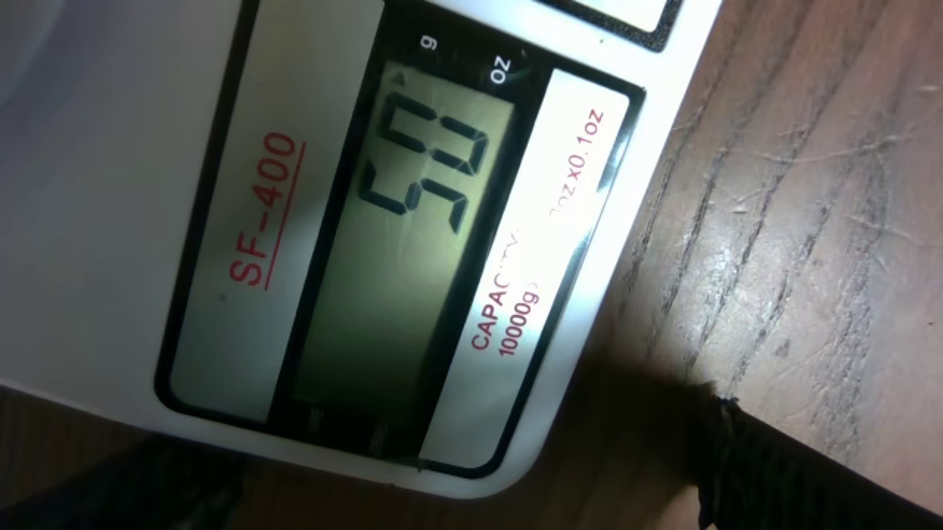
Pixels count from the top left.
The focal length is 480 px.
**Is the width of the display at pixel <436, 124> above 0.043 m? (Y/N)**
N.

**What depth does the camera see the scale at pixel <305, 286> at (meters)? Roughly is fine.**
0.07 m.

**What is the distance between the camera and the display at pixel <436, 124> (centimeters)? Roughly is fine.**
7 cm.

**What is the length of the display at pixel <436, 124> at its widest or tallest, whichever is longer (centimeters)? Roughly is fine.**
5 cm.

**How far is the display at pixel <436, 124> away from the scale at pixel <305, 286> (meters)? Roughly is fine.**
0.03 m.

